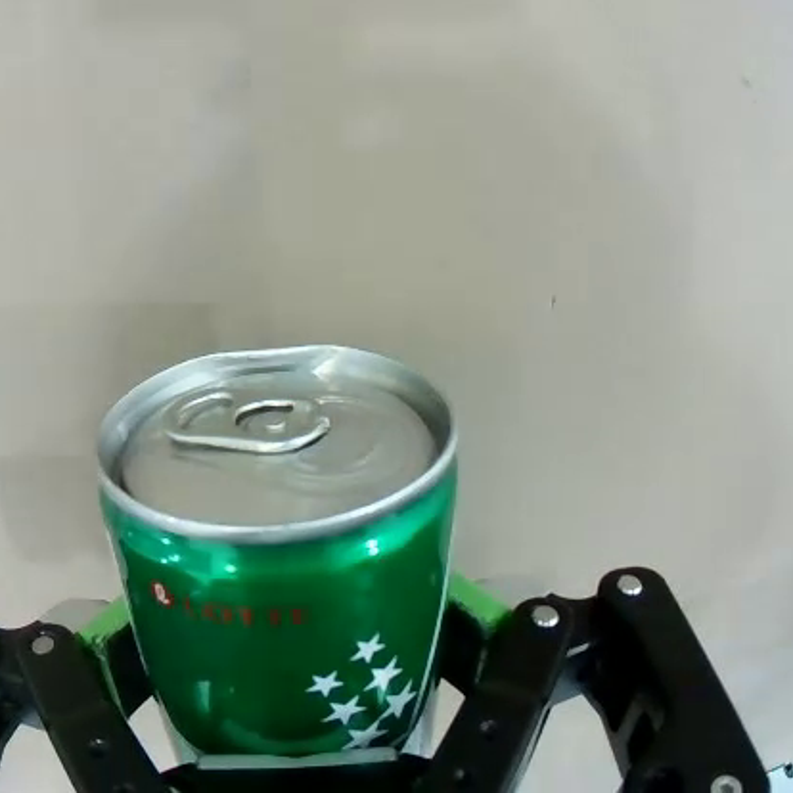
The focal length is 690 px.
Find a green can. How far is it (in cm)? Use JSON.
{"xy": [280, 481], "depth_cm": 9.2}
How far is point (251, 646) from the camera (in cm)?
8.6
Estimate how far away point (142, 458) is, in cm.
10.1
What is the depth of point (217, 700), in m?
0.091
